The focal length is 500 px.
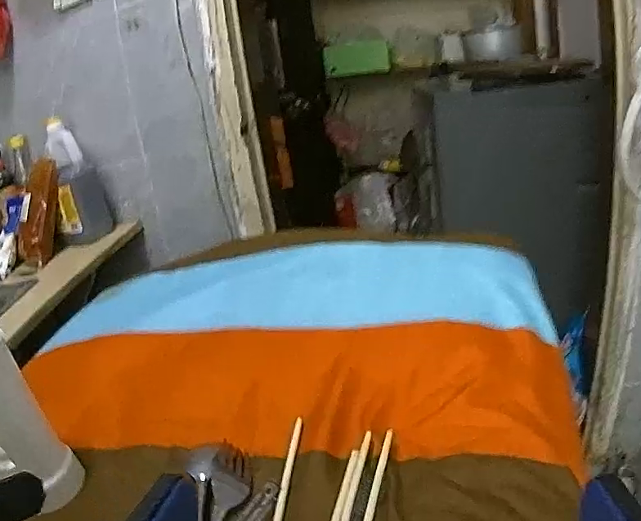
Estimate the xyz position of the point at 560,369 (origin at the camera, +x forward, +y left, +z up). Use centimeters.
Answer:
(38.9, -20.6, -9.0)

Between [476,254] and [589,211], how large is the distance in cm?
85.5

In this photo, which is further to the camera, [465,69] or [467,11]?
[467,11]

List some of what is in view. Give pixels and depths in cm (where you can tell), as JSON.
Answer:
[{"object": "striped cloth", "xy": [300, 378], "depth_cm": 39.2}, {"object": "open doorway", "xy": [423, 75]}]

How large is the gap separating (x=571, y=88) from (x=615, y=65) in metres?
0.347

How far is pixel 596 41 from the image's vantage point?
1221 mm

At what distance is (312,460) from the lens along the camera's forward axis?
0.304 m

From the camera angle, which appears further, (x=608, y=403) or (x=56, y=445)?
(x=608, y=403)

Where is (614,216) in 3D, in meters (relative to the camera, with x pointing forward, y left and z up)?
(0.860, -0.565, 0.105)

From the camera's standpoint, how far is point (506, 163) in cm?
116.7

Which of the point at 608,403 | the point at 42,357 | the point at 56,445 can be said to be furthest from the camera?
the point at 608,403

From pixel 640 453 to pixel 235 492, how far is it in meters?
1.138

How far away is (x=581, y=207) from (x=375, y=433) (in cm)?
111.2

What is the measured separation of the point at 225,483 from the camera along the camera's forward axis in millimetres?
284

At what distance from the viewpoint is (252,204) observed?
93.8cm

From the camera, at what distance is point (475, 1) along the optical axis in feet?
6.141

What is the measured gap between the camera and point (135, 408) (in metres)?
0.391

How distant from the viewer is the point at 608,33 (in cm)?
75.8
